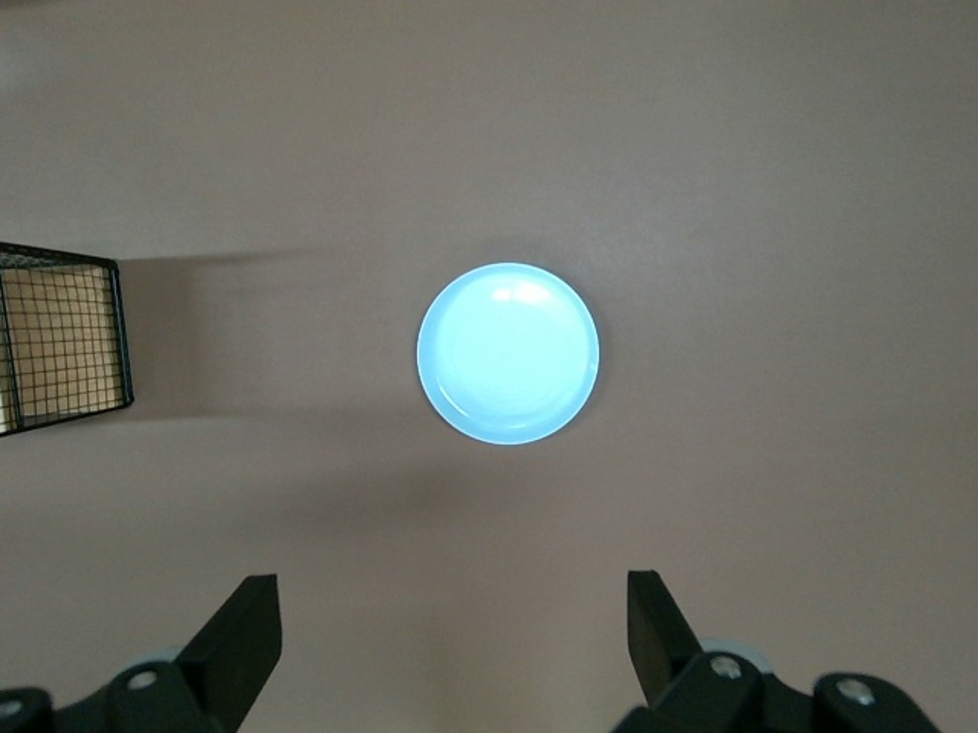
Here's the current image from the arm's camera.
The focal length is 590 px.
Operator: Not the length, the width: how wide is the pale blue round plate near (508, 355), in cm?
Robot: approximately 18.5 centimetres
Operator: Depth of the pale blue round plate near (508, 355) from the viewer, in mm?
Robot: approximately 610 millimetres
